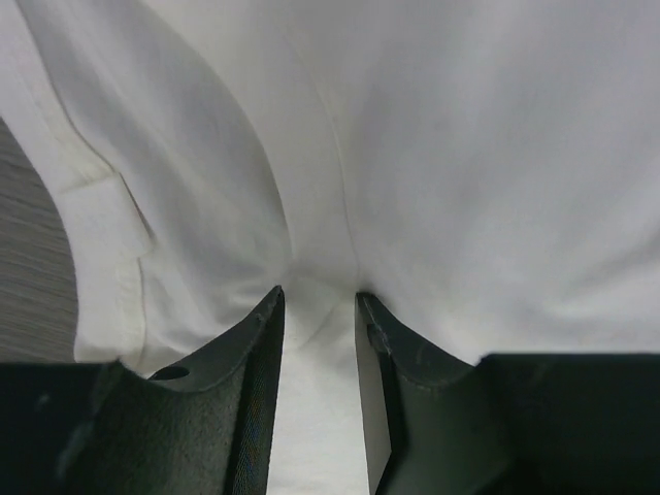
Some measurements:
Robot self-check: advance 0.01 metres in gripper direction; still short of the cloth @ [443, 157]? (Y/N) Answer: Y.
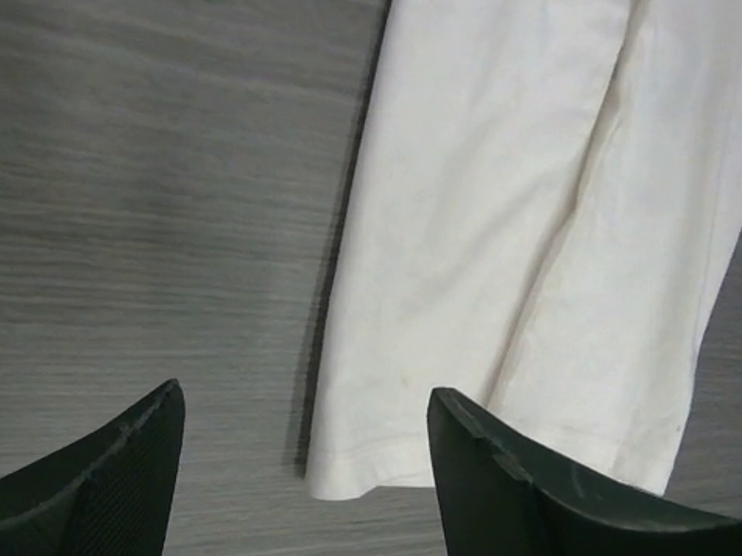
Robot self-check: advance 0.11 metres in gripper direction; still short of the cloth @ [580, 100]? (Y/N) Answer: Y.
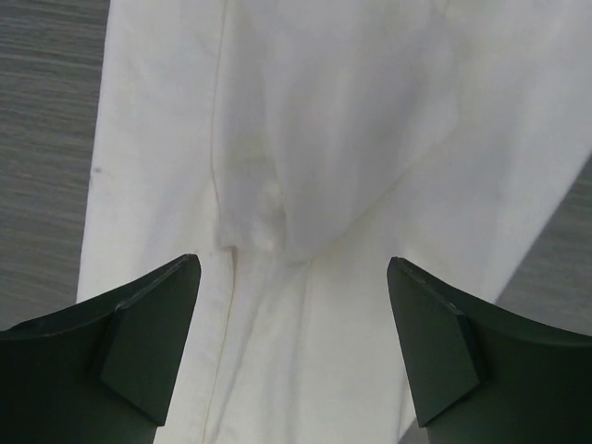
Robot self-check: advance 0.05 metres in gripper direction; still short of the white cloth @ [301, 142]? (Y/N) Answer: Y.
